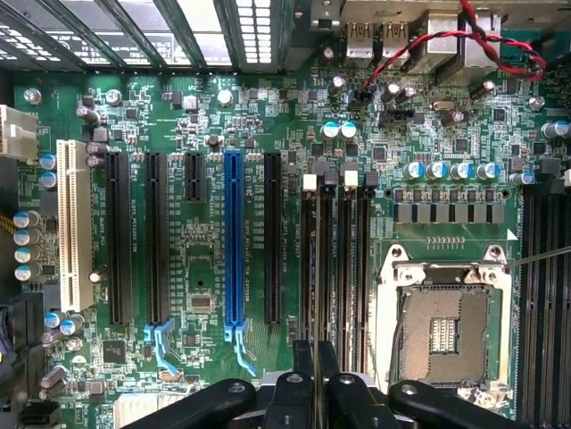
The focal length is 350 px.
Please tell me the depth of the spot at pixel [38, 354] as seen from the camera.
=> 185 mm.
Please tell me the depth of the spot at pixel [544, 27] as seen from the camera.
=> 175 mm.
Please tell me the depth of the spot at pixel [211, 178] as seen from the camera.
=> 190 mm.
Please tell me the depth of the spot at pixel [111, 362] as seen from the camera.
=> 192 mm.
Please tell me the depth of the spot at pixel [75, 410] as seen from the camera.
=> 193 mm.
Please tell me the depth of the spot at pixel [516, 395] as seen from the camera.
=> 202 mm.
